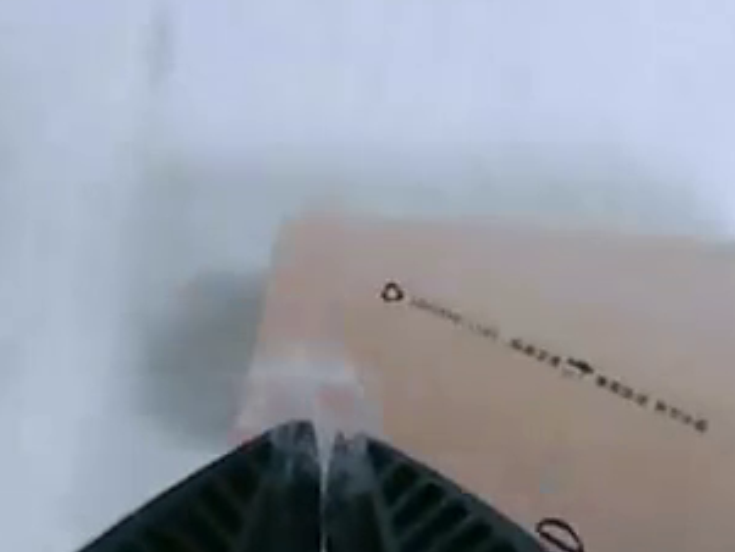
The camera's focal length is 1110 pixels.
In terms of depth, which comes first from the camera: the stacked paper cups at (614, 394) or pixel (128, 6)?
Depth-wise, of the stacked paper cups at (614, 394) and pixel (128, 6), the nearer is the stacked paper cups at (614, 394).
Report the depth value at pixel (462, 396). Answer in inches.
Measured from the camera, pixel (462, 396) is 6.5 inches away.
Based on this photo, what's the distance between pixel (191, 3) and the stacked paper cups at (614, 394)? Answer in inches.
A string stretched from pixel (191, 3) to the stacked paper cups at (614, 394) would measure 4.8 inches.
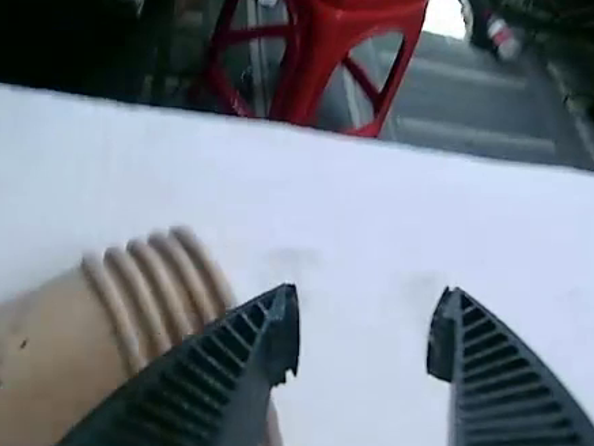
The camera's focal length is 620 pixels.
In terms of depth, which comes first from the camera: pixel (313, 167) or the red stool at (326, 29)?
Depth-wise, of pixel (313, 167) and the red stool at (326, 29), the nearer is pixel (313, 167).
Report the depth value at pixel (533, 392). Answer in inches.
Measured from the camera, pixel (533, 392) is 3.8 inches away.
Based on this photo, what's the distance between pixel (205, 199) and the red stool at (326, 29)? Answer in inches.
A string stretched from pixel (205, 199) to the red stool at (326, 29) would measure 29.4 inches.
